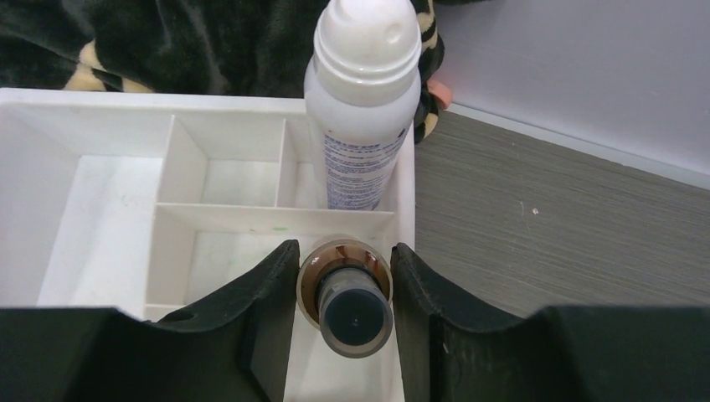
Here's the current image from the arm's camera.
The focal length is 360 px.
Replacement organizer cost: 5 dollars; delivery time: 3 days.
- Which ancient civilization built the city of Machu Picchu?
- The Inca civilization
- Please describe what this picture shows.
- A dark gripper holds a small cylindrical item with a dark end over a white compartmented tray in which a white bottle stands, with dark patterned fabric behind it and a grey wood-grain surface to the right.
- Is distance camera to the divided tray at (x=167, y=96) smaller than 13 cm?
- nope
- Does the tan dark-capped bottle at (x=352, y=310) lie beyond 22 cm of the camera?
- nope
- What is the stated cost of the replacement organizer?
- 5 dollars
- Give me the range from the camera to the white bottle at (x=364, y=100). Reply in plain English.
- Around 12 cm.
- closer one? the spot at (x=90, y=237) / the spot at (x=306, y=311)
Reply in plain English.
- The spot at (x=306, y=311) is closer.
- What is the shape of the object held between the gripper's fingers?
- Cylindrical
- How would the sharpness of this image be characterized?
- Somewhat soft and grainy
